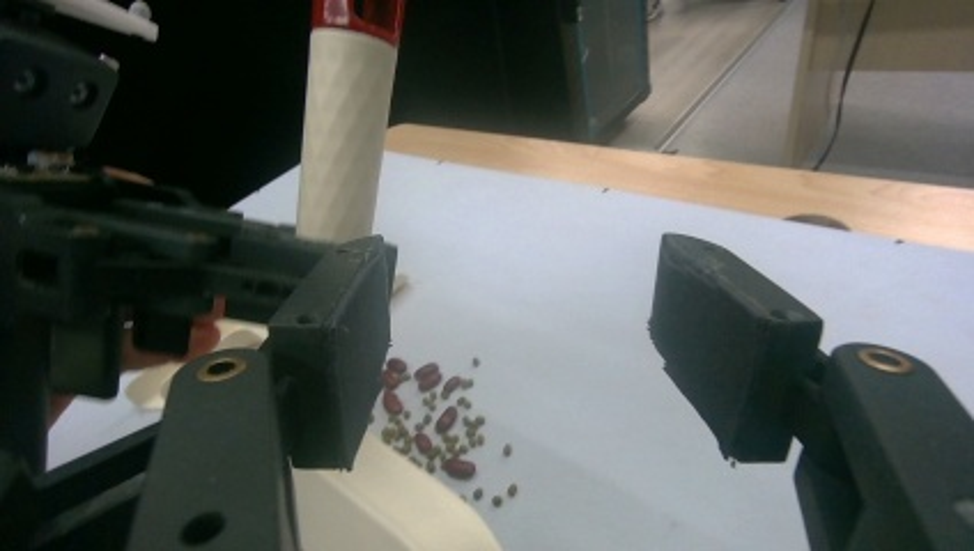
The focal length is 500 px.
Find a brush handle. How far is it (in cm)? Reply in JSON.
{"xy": [343, 138], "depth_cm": 13.5}
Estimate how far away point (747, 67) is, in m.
2.123
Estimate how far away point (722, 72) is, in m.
2.136
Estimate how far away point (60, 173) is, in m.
0.152
